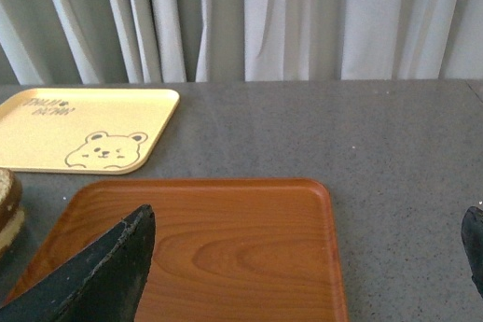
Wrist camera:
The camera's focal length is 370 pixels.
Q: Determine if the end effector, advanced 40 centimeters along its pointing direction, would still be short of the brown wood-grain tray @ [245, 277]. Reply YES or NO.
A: NO.
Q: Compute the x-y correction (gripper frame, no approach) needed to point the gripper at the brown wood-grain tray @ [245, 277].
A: 1.6 inches left / 8.9 inches down.
